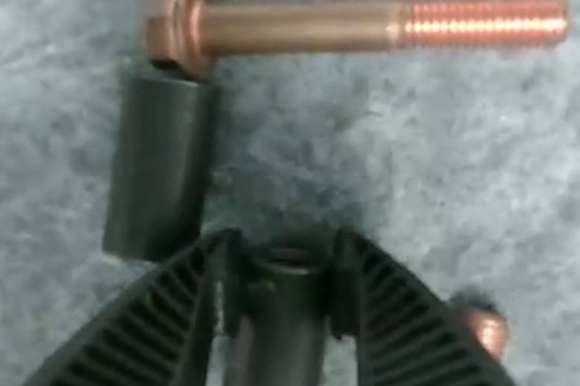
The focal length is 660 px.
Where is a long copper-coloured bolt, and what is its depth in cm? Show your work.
Pixel: (356, 25)
Endpoints: (146, 24), (552, 44)
Span in the image = sqrt((552 - 146)**2 + (44 - 24)**2) = 406 px
Actual span ~ 7.5 cm
Distance = focal length * actual span / span in the image = 660 * 7.5 / 406 = 12.2 cm
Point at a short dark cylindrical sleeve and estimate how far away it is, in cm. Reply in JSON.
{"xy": [278, 364], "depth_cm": 11.3}
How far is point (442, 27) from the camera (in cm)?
11.9
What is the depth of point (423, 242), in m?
0.125
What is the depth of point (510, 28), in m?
0.116
